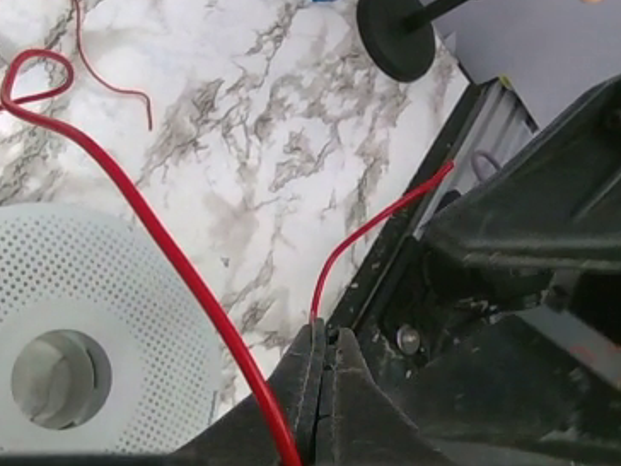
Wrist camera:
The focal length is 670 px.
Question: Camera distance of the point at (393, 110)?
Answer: 70.8 centimeters or so.

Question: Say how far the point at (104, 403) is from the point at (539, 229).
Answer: About 30.4 centimeters apart.

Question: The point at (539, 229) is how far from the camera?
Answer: 16.0 centimeters, roughly.

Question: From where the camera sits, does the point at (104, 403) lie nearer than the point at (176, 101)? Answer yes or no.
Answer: yes

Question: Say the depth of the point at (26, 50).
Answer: Close to 47.0 centimeters.

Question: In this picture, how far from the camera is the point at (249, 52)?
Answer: 59.7 centimeters or so.

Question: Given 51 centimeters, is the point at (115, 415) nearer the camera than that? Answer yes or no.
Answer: yes

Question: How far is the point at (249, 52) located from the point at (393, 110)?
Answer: Best guess: 18.1 centimeters.

